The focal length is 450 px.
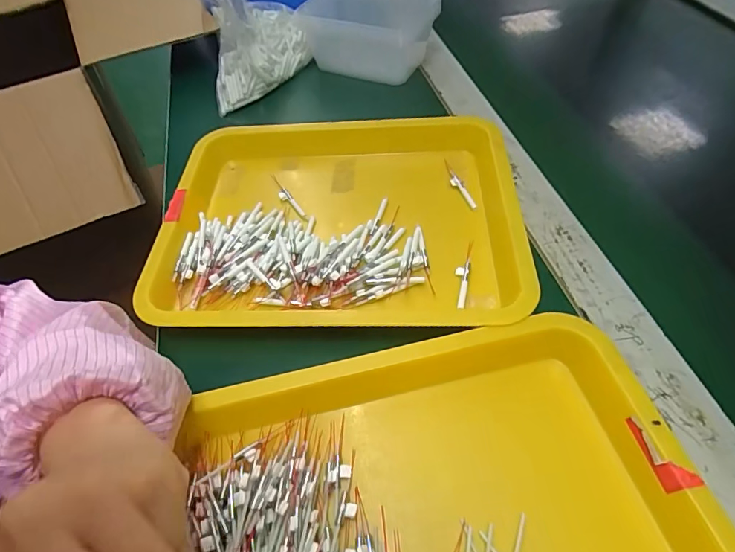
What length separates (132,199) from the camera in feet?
1.91

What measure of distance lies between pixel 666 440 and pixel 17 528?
33.0cm

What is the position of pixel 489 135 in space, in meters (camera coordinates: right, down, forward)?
(0.125, -0.146, 0.472)

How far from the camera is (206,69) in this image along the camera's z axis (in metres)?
0.68

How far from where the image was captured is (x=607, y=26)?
88.5 cm

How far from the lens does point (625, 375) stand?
0.30 meters

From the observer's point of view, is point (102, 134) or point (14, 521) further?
point (102, 134)

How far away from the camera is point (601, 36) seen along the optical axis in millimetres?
907

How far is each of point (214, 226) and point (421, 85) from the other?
0.34 metres

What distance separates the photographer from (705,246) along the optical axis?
3.174 feet

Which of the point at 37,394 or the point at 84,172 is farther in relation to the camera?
the point at 84,172

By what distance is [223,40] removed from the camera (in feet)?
1.89

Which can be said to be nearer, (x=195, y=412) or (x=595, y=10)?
(x=195, y=412)

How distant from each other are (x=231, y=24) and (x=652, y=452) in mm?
608

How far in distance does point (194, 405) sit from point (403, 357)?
0.499ft

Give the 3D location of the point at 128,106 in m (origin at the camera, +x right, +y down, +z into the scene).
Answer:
(-0.815, -0.577, 1.485)

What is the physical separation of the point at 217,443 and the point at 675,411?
0.33 m

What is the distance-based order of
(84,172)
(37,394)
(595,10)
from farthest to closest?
(595,10) → (84,172) → (37,394)

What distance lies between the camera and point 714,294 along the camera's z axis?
95.2 centimetres

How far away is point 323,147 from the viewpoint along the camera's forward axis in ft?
1.67

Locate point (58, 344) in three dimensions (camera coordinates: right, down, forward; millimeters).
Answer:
(-184, 41, 256)

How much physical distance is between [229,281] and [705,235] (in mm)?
997

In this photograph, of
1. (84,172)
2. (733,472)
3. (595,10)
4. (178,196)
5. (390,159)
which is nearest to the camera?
(733,472)
